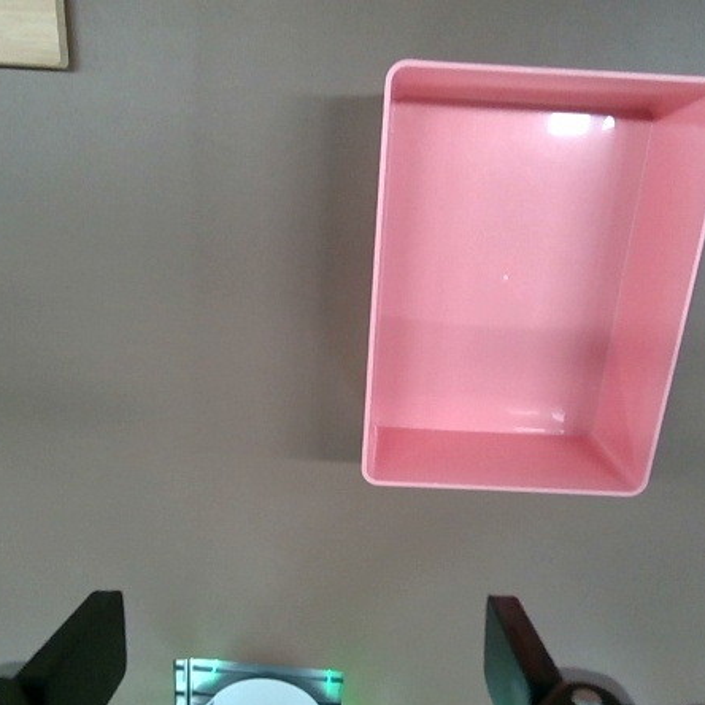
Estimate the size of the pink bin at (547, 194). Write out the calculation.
Real size ≈ 32.0 cm
Edge pixels: (536, 491), (561, 70)
Apparent size = √((561 - 536)² + (491 - 70)²) = 422 px
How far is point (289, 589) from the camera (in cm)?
66.7
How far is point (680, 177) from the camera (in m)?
0.466
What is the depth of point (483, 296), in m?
0.557
